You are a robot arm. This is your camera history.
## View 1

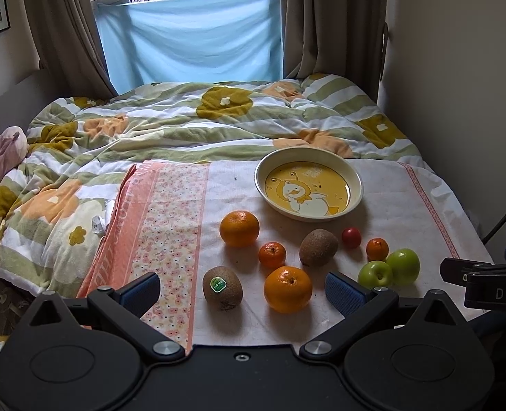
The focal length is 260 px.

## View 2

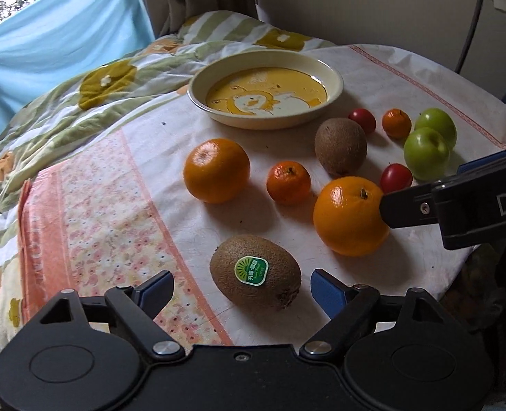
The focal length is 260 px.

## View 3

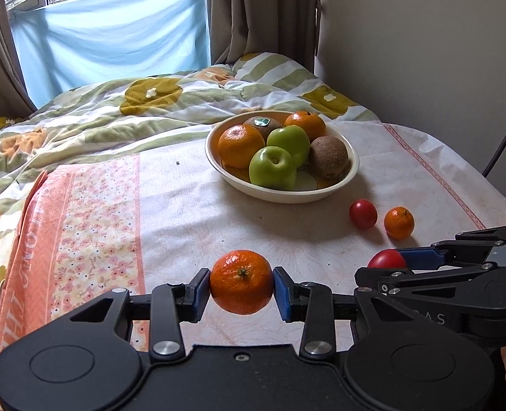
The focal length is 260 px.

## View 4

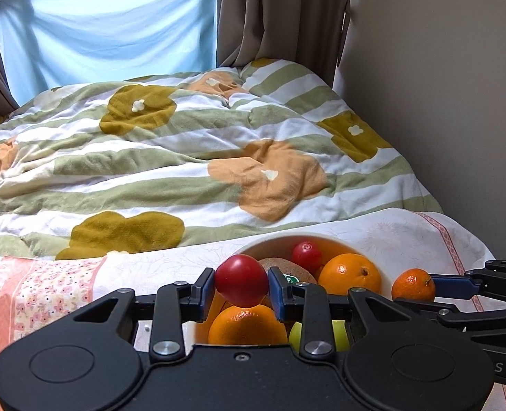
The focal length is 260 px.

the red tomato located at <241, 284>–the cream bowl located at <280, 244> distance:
11 cm
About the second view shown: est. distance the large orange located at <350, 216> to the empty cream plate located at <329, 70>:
25 cm
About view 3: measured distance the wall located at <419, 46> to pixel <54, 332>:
116 cm
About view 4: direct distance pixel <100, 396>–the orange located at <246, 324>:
14 cm
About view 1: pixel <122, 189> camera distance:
47 cm
